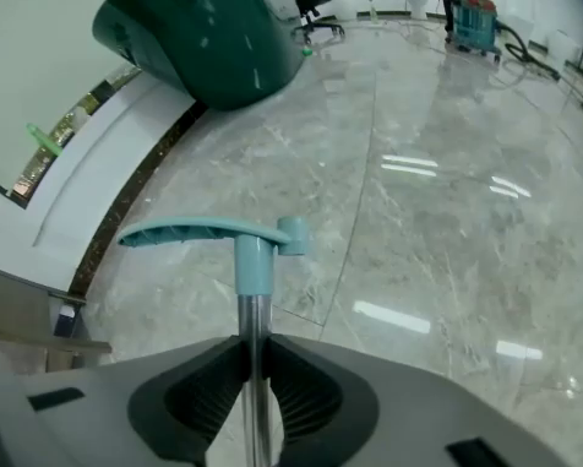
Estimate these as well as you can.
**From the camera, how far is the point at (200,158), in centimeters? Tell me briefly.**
Roughly 74.1 cm from the viewpoint.

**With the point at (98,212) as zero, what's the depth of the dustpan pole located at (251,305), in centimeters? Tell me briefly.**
About -50.9 cm.

